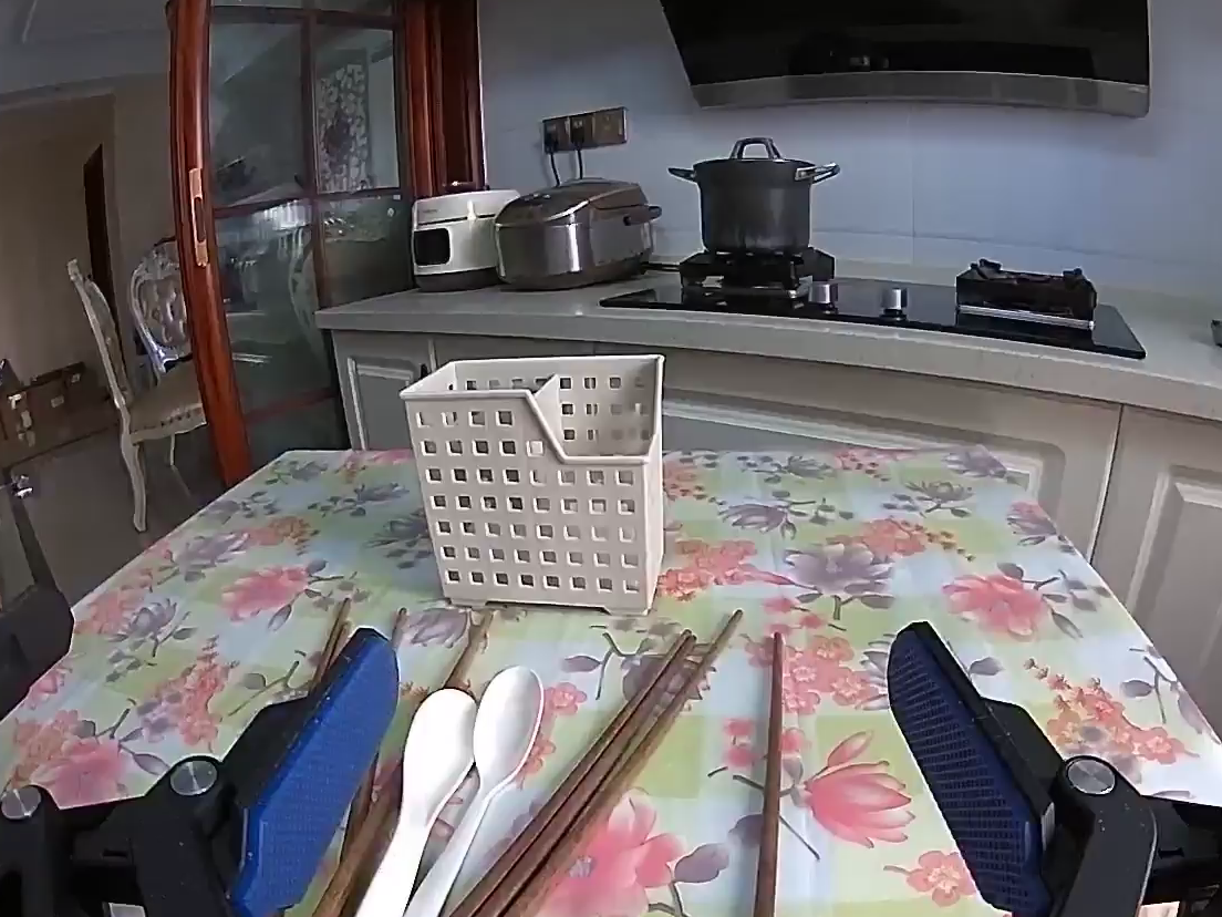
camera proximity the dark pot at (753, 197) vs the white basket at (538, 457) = white basket
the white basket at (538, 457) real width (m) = 0.15
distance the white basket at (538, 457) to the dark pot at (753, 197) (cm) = 81
